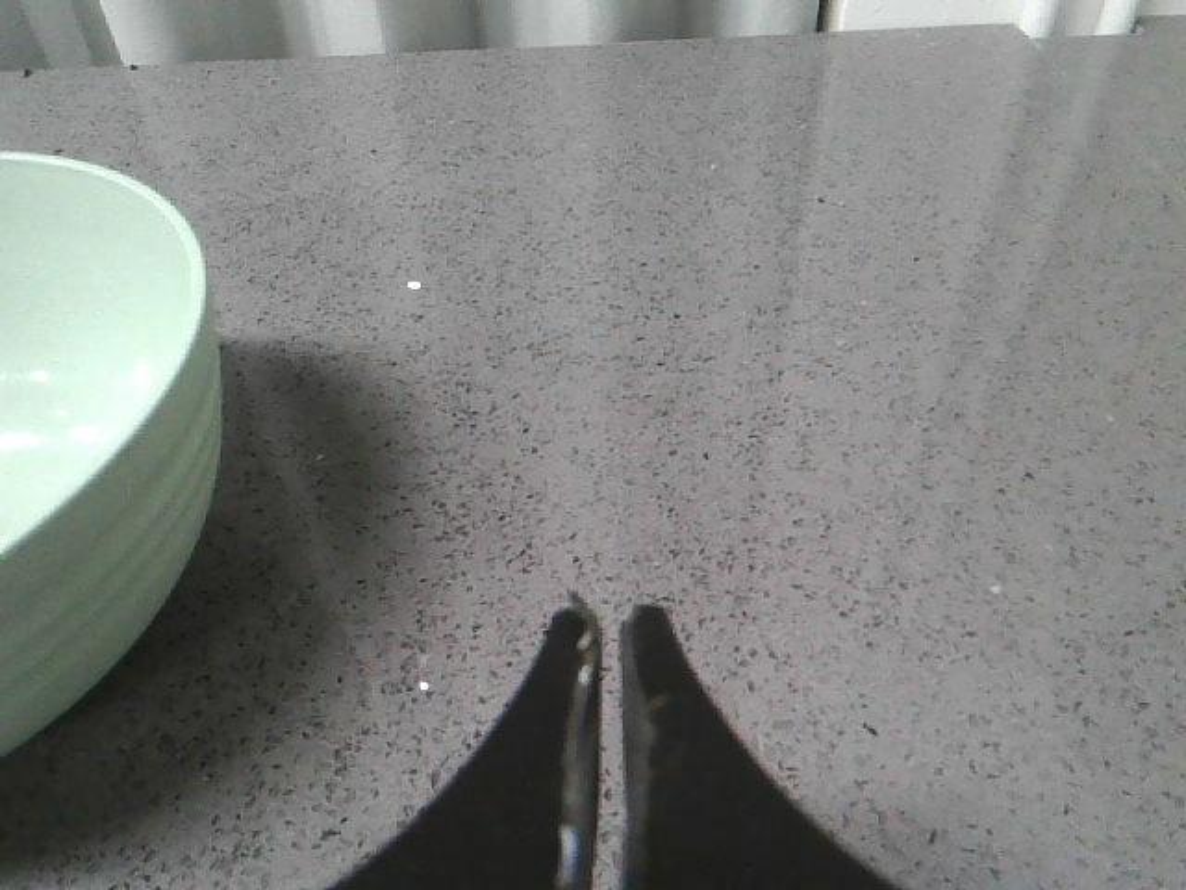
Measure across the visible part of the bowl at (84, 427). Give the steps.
Actual size ≈ 13.5 cm
Edge pixels: (111, 171), (111, 670)
Size in the image = 670 − 171 = 499 px
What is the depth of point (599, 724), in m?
0.087
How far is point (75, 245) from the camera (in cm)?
27.2
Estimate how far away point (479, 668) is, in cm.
24.8
